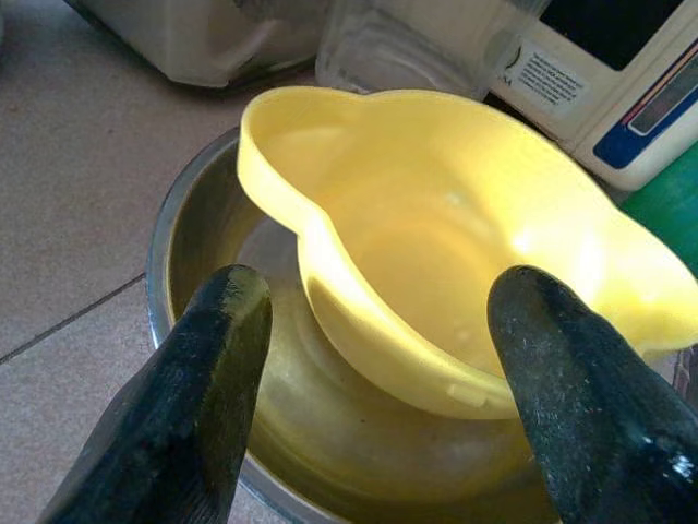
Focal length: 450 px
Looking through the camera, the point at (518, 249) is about 19 centimetres away.
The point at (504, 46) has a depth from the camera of 22 centimetres.
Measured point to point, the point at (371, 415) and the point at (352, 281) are 6 centimetres apart.
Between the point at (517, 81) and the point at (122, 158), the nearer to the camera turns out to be the point at (122, 158).
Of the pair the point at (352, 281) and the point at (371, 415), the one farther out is the point at (371, 415).
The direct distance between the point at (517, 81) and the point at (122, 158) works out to 20 centimetres.
